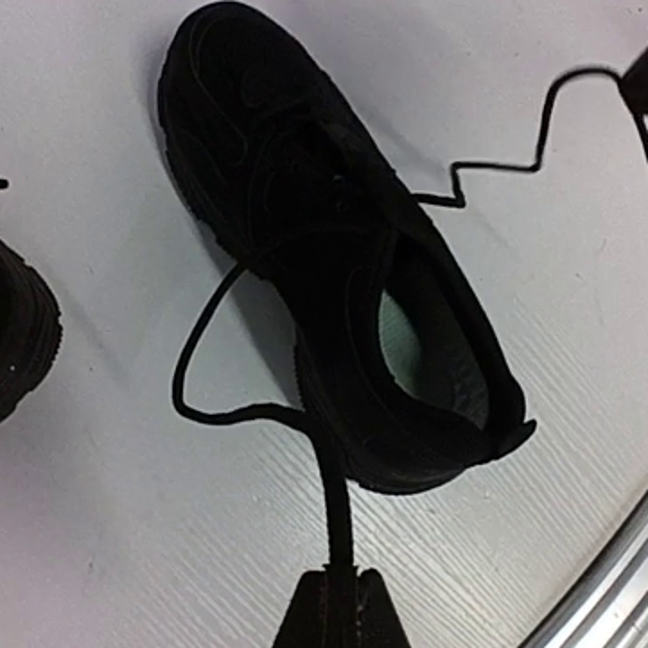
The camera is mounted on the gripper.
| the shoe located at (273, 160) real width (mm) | 77 |
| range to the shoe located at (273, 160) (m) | 0.27 |
